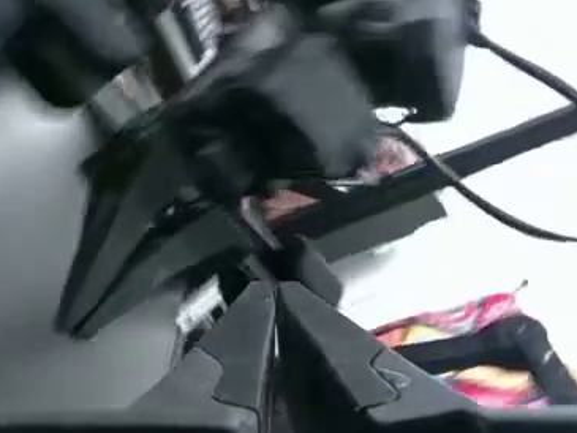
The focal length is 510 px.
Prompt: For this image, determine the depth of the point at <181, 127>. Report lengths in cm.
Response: about 20.8 centimeters

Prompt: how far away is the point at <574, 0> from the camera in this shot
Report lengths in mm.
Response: about 3150 millimeters

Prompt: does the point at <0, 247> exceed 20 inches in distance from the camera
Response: no

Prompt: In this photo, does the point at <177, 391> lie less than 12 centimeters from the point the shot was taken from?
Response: yes

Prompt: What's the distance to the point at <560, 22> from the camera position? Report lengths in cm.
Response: about 315.5 centimeters

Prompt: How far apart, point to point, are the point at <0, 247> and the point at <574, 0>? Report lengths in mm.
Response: about 3596 millimeters

